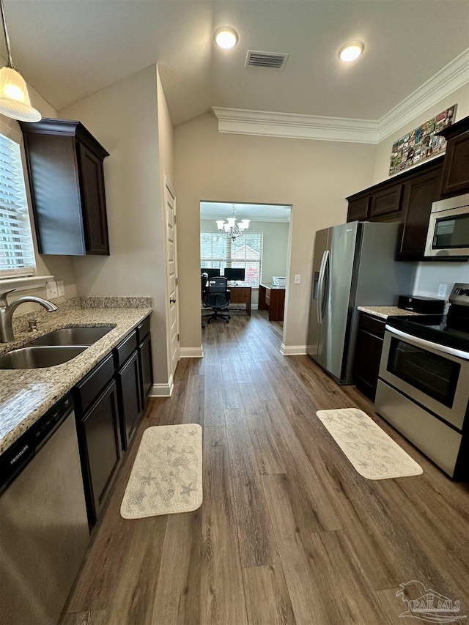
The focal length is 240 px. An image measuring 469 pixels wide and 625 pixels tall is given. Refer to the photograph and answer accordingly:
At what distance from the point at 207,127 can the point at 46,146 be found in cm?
205

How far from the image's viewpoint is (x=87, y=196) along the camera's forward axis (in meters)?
1.92

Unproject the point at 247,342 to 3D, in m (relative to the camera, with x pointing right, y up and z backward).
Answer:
(0.23, -0.54, -4.42)

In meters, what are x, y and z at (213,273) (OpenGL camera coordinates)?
(-0.58, 1.08, -6.79)

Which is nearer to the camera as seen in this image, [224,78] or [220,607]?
[220,607]

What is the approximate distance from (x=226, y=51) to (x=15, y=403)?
2.97 metres

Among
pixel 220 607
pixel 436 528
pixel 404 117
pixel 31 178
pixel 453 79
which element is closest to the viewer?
pixel 220 607

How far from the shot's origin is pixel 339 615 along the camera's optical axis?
3.38 ft

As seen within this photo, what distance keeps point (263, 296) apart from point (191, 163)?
4275mm

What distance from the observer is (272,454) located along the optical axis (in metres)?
1.89

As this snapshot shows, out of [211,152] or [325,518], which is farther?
[211,152]

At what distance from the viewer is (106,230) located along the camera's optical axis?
2266 millimetres

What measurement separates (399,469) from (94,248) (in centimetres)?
287

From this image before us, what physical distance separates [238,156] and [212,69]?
0.96 m

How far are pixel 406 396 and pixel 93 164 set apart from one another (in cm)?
321

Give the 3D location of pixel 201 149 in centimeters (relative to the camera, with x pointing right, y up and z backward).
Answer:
(-42, 211, -316)

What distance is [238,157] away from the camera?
3.23 meters

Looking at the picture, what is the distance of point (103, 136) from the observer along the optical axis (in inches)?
85.7

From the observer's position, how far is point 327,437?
6.81 ft

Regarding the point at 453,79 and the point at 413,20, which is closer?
the point at 413,20

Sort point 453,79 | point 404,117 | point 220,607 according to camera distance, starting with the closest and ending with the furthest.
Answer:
point 220,607 < point 453,79 < point 404,117

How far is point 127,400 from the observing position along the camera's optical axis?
179cm

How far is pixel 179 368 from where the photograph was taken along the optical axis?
3328 millimetres
